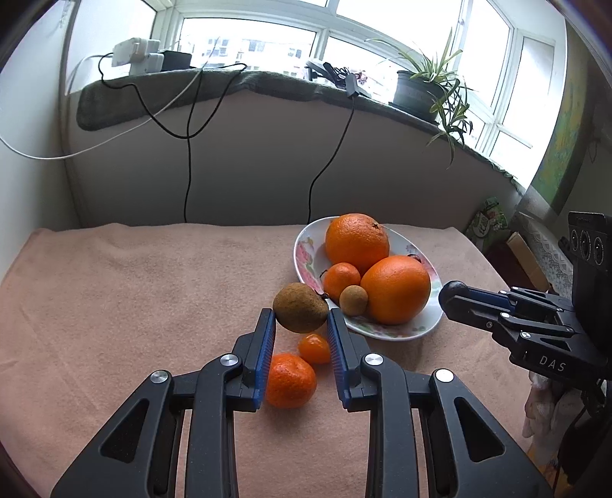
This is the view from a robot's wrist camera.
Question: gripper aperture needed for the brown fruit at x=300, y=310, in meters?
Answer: Approx. 0.028 m.

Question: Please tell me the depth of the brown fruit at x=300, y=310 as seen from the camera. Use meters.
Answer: Approx. 0.113 m.

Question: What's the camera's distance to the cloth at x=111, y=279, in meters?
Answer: Approx. 0.181 m.

